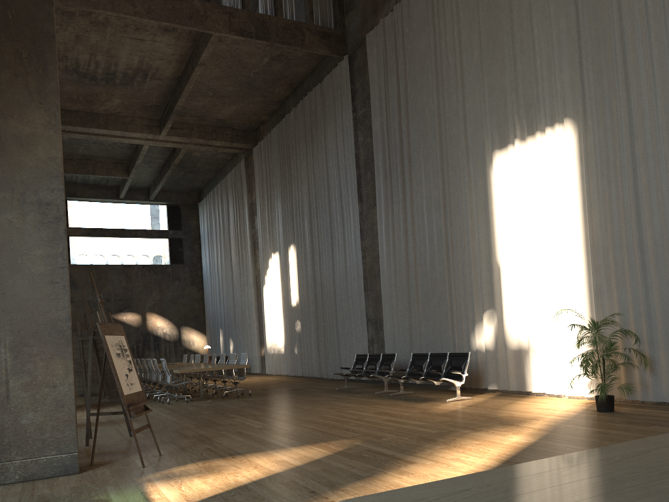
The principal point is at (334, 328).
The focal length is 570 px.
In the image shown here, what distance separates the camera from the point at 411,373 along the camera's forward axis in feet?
38.1

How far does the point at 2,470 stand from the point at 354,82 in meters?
13.0

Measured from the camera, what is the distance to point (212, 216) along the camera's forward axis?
2748 cm

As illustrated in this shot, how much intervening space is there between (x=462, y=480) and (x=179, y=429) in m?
6.14

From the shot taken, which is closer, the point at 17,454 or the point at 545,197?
the point at 17,454

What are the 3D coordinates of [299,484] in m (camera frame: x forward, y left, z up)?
(4.86, 0.30, -1.32)

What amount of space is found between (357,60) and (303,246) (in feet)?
18.5

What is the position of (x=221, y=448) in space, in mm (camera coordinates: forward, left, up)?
(6834, 1349, -1420)

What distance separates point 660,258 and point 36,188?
769cm

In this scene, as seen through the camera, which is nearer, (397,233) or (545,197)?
(545,197)

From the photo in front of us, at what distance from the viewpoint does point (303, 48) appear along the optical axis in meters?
14.9

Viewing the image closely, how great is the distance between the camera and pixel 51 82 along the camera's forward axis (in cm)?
590

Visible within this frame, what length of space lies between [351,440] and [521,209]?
5.48 m

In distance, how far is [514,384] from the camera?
1027 centimetres

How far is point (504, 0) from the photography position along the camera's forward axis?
1010 centimetres

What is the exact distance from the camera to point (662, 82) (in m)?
7.63

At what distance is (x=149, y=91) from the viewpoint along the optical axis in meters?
18.1

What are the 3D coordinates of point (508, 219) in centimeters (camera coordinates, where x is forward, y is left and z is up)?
(1025, -311, 195)

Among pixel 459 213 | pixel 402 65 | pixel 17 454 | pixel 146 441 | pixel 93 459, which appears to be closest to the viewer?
pixel 17 454

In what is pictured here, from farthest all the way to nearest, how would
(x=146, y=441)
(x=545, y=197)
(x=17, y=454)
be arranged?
(x=545, y=197), (x=146, y=441), (x=17, y=454)

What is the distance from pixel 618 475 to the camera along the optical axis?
325 cm

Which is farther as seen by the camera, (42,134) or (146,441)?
(146,441)

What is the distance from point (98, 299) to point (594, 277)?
6.90m
